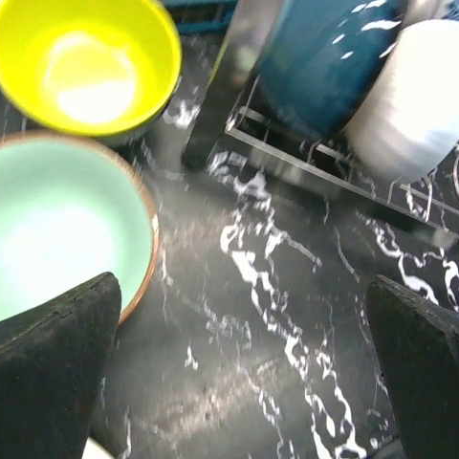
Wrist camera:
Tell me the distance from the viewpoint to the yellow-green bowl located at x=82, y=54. 0.296 meters
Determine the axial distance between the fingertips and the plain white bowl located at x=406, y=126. 0.144 meters
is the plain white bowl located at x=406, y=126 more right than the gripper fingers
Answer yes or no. Yes
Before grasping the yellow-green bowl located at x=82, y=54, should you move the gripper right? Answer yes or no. No
